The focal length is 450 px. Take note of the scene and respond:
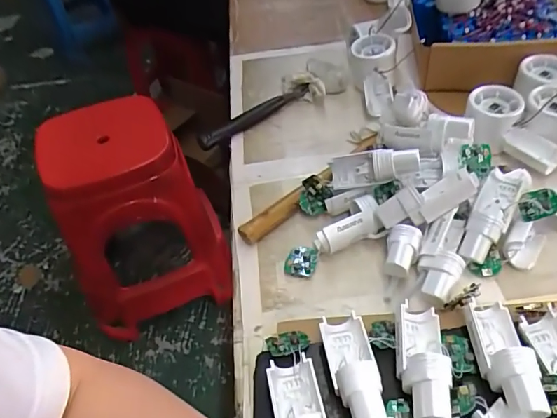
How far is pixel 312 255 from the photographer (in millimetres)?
436

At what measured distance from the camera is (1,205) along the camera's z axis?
1626 millimetres

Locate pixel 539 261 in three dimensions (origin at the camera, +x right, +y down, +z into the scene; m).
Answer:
(0.242, 0.048, 0.405)

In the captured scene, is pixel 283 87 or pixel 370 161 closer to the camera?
pixel 370 161

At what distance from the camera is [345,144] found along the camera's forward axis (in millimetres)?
543

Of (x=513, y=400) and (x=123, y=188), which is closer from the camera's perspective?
(x=513, y=400)

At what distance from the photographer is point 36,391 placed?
0.890 ft

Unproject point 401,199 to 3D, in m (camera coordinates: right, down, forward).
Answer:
(0.114, -0.009, 0.413)

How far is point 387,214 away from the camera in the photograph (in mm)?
418

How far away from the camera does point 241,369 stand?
376 millimetres

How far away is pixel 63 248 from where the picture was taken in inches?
56.41

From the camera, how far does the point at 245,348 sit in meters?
0.388

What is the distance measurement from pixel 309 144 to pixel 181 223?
549 millimetres

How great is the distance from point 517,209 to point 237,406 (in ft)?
1.002

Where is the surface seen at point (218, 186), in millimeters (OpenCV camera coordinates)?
(-176, -65, 1343)

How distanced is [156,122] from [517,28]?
0.719 meters

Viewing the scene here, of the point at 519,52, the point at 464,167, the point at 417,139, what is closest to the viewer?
the point at 464,167

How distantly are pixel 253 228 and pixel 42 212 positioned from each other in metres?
1.339

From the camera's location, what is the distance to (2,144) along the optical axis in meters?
1.859

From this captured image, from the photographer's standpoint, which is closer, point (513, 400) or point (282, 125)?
point (513, 400)

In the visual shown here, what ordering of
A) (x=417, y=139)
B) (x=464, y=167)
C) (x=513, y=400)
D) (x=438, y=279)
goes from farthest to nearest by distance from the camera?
(x=417, y=139) > (x=464, y=167) > (x=438, y=279) > (x=513, y=400)

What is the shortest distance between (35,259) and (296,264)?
1.279 m

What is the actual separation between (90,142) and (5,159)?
1.012 meters
